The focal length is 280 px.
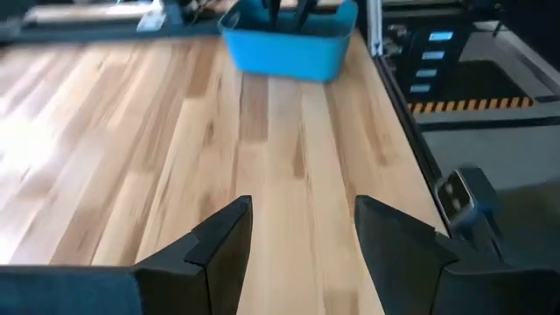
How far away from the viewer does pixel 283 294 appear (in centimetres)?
25.6

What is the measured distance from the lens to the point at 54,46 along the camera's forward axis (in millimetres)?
566

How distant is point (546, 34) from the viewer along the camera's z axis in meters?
2.036

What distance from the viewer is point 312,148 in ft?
1.207

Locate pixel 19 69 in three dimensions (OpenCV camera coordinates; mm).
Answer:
(-481, -166, 515)

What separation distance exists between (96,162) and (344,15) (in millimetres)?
458

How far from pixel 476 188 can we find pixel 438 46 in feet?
1.501

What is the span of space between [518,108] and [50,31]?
2.156 m

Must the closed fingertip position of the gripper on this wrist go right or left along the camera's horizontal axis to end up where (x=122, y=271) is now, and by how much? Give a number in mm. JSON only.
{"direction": "left", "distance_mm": 30}

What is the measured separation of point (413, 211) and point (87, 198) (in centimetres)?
37.1

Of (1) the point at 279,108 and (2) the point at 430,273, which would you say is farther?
(1) the point at 279,108

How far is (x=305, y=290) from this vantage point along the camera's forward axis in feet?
0.844

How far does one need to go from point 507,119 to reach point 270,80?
172.9 centimetres

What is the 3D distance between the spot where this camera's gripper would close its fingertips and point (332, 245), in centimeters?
19.0

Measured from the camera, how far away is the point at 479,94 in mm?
1762

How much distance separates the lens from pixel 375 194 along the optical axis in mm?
319

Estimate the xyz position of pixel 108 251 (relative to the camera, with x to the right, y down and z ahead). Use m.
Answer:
(-0.178, 0.094, 0.288)

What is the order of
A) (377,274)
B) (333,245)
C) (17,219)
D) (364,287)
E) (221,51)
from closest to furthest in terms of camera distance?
1. (377,274)
2. (364,287)
3. (333,245)
4. (17,219)
5. (221,51)

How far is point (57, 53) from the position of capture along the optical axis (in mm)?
548

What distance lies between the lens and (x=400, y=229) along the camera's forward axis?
7.6 centimetres

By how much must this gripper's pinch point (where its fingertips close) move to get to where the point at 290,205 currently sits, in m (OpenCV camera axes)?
(-0.001, 0.031, 0.205)

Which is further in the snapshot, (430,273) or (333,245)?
(333,245)

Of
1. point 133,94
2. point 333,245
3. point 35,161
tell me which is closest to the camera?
point 333,245

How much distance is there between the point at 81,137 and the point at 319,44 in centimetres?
36.2

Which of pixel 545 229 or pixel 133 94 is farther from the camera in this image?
pixel 133 94

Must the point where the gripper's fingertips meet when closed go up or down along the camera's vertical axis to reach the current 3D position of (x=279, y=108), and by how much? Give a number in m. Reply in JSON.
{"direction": "up", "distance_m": 0.095}

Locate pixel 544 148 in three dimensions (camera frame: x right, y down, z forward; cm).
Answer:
(136.1, -6.0, 145.3)
